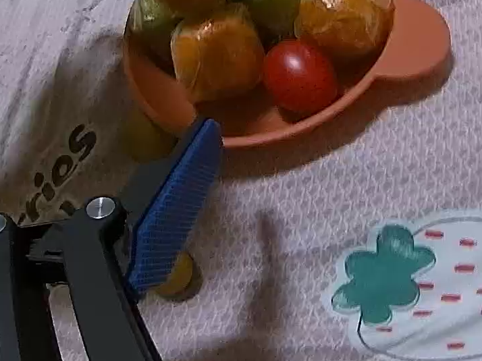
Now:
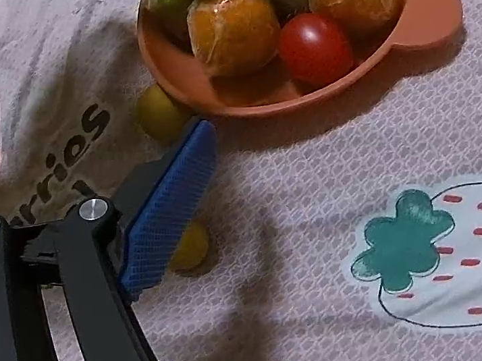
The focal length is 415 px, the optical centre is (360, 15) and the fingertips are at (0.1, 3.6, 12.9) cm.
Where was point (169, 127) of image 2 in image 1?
[153, 152]
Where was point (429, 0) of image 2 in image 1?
[415, 28]
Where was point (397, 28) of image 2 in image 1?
[382, 57]
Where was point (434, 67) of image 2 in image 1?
[420, 97]
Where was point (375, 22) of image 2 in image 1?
[360, 50]
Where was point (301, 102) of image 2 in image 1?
[282, 134]
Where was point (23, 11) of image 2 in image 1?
[14, 25]
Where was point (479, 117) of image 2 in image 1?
[464, 151]
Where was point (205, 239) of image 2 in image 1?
[189, 265]
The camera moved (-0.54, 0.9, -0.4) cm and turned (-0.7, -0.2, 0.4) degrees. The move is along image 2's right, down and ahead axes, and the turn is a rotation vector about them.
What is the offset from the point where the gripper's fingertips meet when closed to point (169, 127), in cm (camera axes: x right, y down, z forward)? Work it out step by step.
In image 1: (153, 152)
Lens distortion: too large to triangulate
Depth ~ 15.3 cm
Right of the camera ~ -7.8 cm
Down from the camera ~ 4.6 cm
Offset = (right, down, depth) - fingertips = (-7.8, 4.6, 15.3) - (0.1, 3.6, 12.9) = (-7.9, 1.0, 2.4) cm
Is that point where the fingertips would close? no
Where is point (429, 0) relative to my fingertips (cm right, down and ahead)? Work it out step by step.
In image 1: (415, 28)
Lens distortion: small
With the camera's turn undone = (415, 28) rotated by (0.7, 0.2, -0.4) degrees = (417, 23)
Parallax in y = 23 - 0 = 23 px
Pixels from centre = 23 - 15 = 8 px
Depth = (focal length * move down - pixels from centre * move ahead) / parallax = (415 * 0.9 - 8 * (-0.4)) / 23 = (373.5 - (-3.2)) / 23 = 376.7 / 23 = 16.4 cm
Right of the camera = (x - centre x) * depth / focal length = (429 - 360) * 16.4 / 415 = 2.7 cm
Down from the camera = (y - centre y) * depth / focal length = (0 - 15) * 16.4 / 415 = -0.6 cm
Offset = (right, down, depth) - fingertips = (2.7, -0.6, 16.4) - (0.1, 3.6, 12.9) = (2.6, -4.2, 3.5) cm
Is that point where the fingertips would close? no
